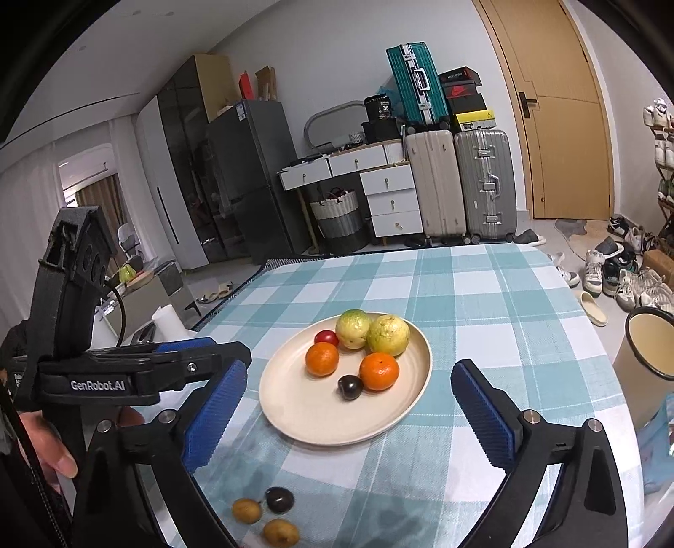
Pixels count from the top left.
Input: Compute the depth of the spot at 531,277 in camera coordinates. [meters] Number only.
Output: 0.35
Input: Work out how much farther the spot at 305,253 lies from the camera than the spot at 359,431 does. [meters] Number only.
Output: 1.92
Input: Not the pixel distance, the real one: how far is the spot at 156,222 from the spot at 357,128, in meters? Number only.
Output: 2.75
Input: how far away is the spot at 469,101 from the camera in this shot
[meters] Number only.
Output: 1.18
Input: Estimate how far the spot at 373,109 lies from the spot at 359,431 in the physical scene. [meters] Number only.
Output: 1.74
